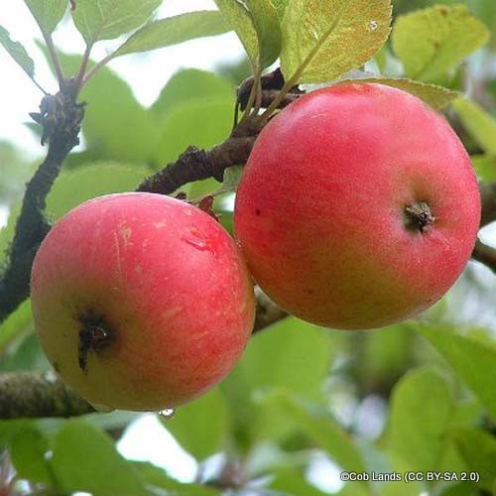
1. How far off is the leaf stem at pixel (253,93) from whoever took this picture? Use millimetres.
457 millimetres
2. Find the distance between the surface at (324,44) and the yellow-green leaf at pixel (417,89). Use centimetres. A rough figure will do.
4 centimetres
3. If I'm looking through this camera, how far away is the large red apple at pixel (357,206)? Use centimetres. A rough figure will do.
41 centimetres
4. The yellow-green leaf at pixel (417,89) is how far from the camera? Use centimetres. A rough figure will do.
46 centimetres
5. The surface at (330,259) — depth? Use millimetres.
408 millimetres
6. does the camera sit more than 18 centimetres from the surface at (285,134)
Yes
